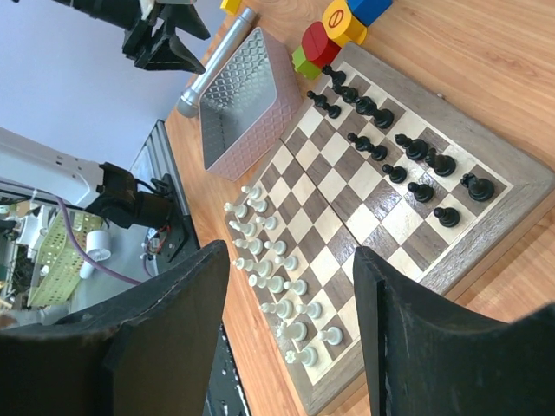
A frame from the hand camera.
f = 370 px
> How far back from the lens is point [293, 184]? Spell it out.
forty-four centimetres
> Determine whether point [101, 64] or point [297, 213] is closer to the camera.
point [297, 213]
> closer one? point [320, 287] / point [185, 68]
point [320, 287]
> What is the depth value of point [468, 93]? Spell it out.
thirty-two centimetres
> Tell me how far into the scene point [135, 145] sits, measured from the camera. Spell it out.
ninety-five centimetres
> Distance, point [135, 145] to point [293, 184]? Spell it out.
sixty-five centimetres
